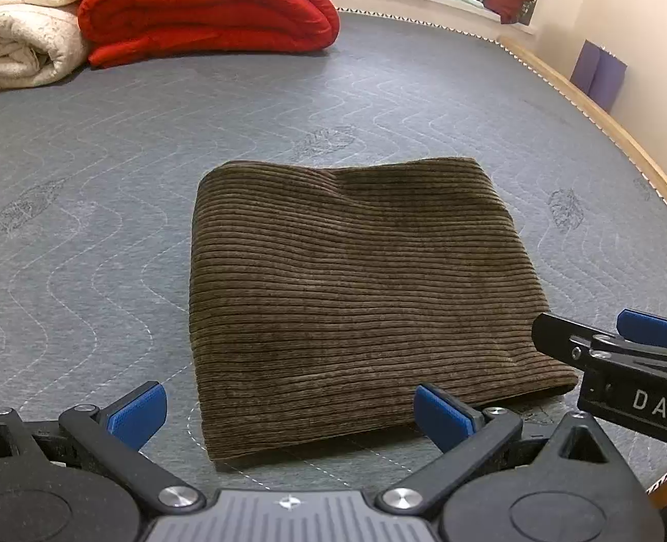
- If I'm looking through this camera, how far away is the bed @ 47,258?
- The depth is 29.0 cm.
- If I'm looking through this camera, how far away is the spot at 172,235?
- The depth is 33.8 cm.
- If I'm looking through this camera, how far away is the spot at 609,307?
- The depth is 39.0 cm.
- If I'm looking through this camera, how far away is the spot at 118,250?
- The depth is 31.2 cm.
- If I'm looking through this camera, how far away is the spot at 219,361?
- The depth is 20.8 cm.
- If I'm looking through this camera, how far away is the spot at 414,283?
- The depth is 28.5 cm.
